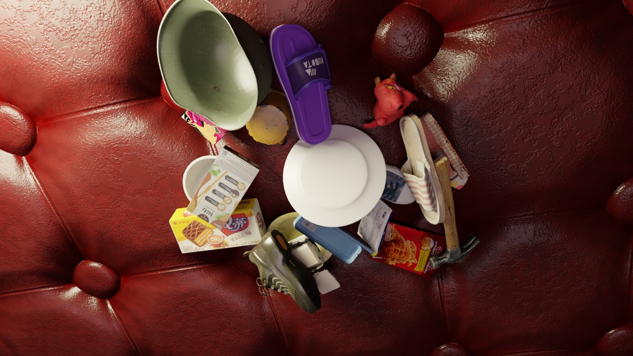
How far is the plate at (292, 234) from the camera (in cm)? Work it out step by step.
Opposite edges: (271, 222), (332, 255)
Physical size across the view ≈ 18.4 cm
Size in pixels = √((332 - 271)² + (255 - 222)²) = 69 px
Focal length ≈ 450 px
Depth = focal length × physical size / size in pixels = 450 × 18.4 / 69 = 120.0 cm
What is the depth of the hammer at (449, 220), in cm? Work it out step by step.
Opposite edges: (443, 156), (439, 267)
Physical size across the view ≈ 27.2 cm
Size in pixels = √((443 - 439)² + (267 - 156)²) = 111 px
Depth = focal length × physical size / size in pixels = 450 × 27.2 / 111 = 110.3 cm
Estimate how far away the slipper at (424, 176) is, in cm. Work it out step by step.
Opposite edges: (402, 116), (435, 224)
Physical size across the view ≈ 25.8 cm
Size in pixels = √((435 - 402)² + (224 - 116)²) = 113 px
Depth = focal length × physical size / size in pixels = 450 × 25.8 / 113 = 102.7 cm
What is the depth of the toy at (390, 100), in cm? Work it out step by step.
Opposite edges: (392, 74), (392, 122)
Physical size across the view ≈ 10.9 cm
Size in pixels = 122 - 74 = 48 px
Depth = focal length × physical size / size in pixels = 450 × 10.9 / 48 = 102.2 cm
